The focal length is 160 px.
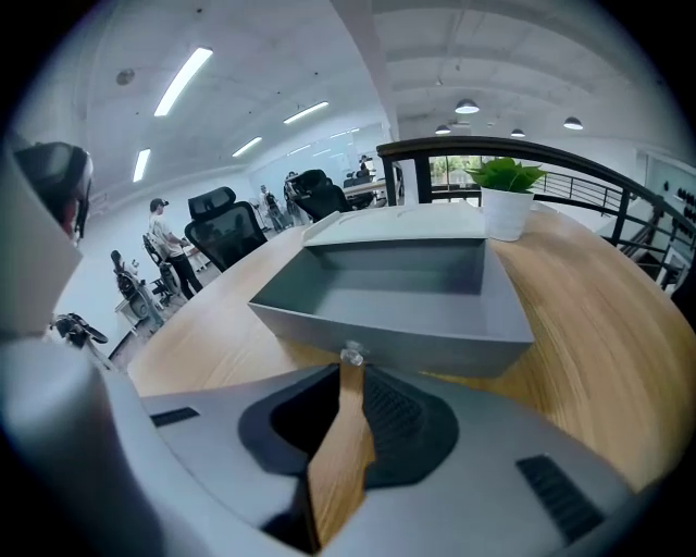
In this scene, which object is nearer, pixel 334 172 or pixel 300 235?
pixel 300 235

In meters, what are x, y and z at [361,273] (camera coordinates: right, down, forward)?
(0.018, -0.016, 0.250)

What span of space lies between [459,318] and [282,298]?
8.07 inches

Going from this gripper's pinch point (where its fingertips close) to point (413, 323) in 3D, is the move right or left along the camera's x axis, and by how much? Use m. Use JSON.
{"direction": "right", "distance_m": 0.072}

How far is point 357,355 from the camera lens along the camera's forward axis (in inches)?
5.52

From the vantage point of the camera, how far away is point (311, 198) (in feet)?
3.739

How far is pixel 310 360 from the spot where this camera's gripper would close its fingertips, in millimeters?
68

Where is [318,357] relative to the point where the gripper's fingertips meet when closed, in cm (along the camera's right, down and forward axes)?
(-2.6, 2.3, 5.3)

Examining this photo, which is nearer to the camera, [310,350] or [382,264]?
[310,350]

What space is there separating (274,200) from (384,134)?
12.854 ft

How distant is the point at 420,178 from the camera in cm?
60.9

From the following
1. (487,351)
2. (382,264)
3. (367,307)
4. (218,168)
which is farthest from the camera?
(218,168)

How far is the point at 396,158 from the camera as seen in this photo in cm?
58.4

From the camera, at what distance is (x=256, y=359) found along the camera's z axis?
172 millimetres

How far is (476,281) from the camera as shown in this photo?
0.178m

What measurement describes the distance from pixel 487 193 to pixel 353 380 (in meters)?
0.391

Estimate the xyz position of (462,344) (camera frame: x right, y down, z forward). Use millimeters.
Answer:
(80, 42, 99)

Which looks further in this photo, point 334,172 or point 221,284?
point 334,172

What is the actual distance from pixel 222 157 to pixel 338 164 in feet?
12.716

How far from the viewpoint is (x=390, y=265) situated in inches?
9.14

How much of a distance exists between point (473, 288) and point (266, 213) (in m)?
6.165

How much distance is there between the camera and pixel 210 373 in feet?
0.529

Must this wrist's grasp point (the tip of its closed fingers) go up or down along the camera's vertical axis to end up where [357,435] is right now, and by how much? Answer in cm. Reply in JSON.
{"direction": "down", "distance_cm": 6.0}

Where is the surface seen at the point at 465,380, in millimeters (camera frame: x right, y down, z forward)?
(103, 85, 115)

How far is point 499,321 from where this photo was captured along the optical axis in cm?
12.4

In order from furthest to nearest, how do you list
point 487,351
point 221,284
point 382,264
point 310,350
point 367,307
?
1. point 221,284
2. point 382,264
3. point 367,307
4. point 310,350
5. point 487,351

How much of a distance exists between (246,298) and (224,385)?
18.4cm
